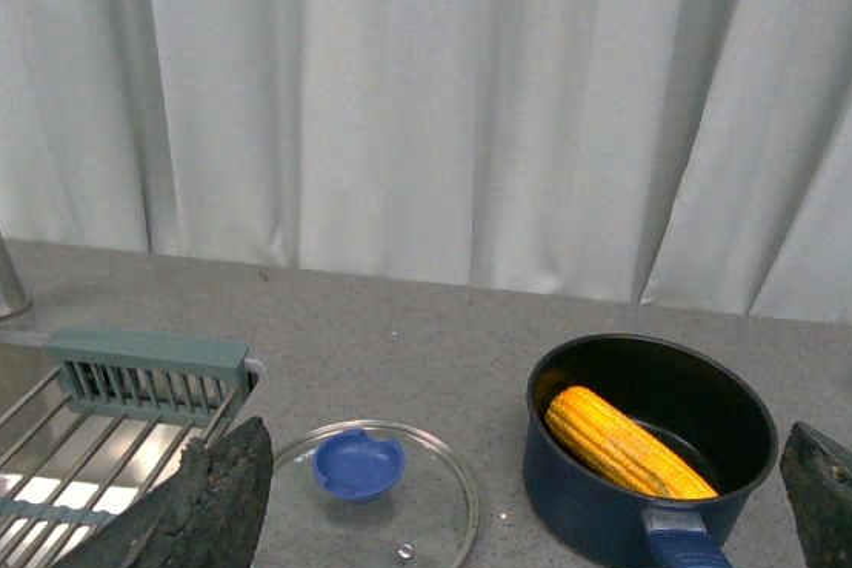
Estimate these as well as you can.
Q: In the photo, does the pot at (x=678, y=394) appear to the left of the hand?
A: no
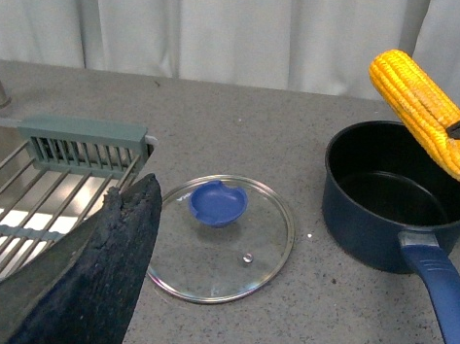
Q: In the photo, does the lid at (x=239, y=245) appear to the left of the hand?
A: yes
